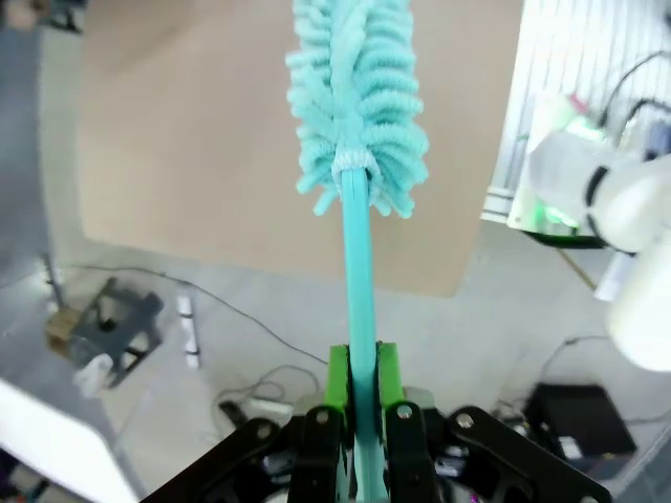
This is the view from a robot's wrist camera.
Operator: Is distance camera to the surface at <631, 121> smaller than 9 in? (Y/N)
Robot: N.
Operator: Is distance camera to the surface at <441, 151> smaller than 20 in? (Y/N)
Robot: Y.
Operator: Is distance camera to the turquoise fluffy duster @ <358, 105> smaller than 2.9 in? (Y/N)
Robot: N.
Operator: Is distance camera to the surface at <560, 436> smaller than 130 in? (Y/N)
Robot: Y.
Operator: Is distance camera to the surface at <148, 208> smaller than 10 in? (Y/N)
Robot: N.
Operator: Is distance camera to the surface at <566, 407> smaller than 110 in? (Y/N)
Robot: Y.
